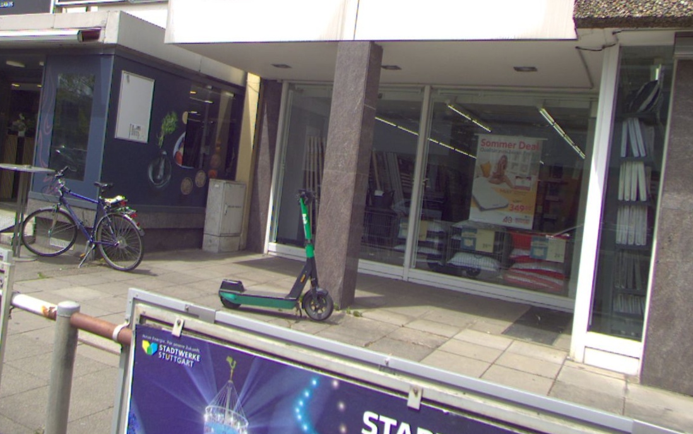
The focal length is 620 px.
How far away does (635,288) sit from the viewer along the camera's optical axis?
6.29 meters

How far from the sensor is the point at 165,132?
8.74 metres

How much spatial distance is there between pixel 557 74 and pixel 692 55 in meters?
2.27

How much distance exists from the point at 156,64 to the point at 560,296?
20.4 ft

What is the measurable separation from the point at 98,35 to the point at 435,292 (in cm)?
561

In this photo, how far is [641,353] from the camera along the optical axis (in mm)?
5934

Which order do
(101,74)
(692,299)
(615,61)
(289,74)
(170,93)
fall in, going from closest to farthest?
(692,299)
(615,61)
(101,74)
(170,93)
(289,74)

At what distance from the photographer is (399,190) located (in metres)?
11.4

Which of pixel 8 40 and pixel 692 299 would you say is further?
pixel 8 40

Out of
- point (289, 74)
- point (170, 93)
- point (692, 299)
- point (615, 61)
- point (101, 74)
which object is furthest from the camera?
point (289, 74)

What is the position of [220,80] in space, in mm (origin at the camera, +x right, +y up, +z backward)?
(-2023, 2110, -9742)

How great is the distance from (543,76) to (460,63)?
1.03 meters

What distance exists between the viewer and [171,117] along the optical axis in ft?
29.0

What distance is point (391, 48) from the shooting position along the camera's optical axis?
710cm

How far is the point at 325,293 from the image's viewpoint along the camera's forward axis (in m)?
6.31

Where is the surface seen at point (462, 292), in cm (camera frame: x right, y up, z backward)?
(158, -100, -901)

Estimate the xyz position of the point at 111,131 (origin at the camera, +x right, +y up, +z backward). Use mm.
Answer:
(-3084, 1076, -7824)

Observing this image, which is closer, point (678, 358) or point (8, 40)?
point (678, 358)

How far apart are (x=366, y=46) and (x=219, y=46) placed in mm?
2189

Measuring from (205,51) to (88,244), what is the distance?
2935 millimetres

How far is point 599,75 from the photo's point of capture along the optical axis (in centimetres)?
737

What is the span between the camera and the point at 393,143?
569 inches

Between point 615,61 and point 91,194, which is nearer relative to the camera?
point 615,61
